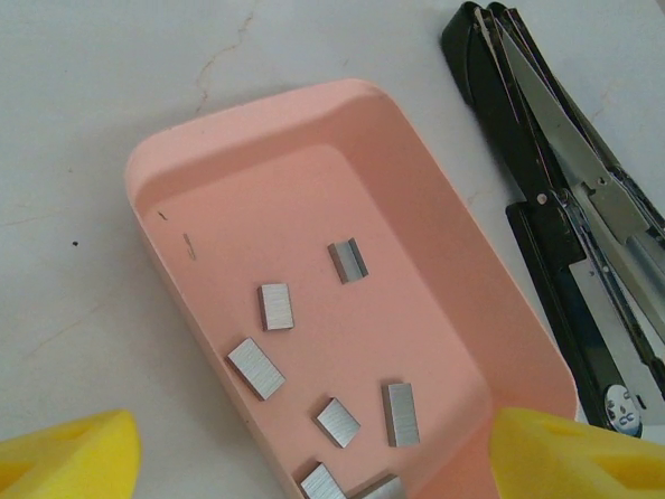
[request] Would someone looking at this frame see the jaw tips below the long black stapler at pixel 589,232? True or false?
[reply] true
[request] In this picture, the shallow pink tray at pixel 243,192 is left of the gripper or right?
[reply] left
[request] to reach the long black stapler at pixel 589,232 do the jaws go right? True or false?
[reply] true
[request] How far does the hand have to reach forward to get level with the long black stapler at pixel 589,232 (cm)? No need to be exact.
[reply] approximately 17 centimetres
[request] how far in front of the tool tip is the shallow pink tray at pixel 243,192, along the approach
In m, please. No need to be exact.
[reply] approximately 0.13 metres
